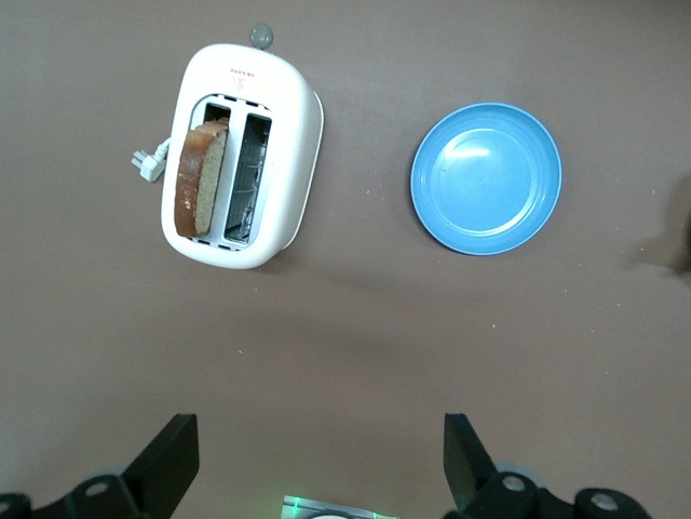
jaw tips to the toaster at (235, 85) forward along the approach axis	26 cm
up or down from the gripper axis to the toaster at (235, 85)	Up
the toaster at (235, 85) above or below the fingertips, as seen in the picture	Above
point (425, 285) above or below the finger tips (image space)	Above
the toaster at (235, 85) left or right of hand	Left
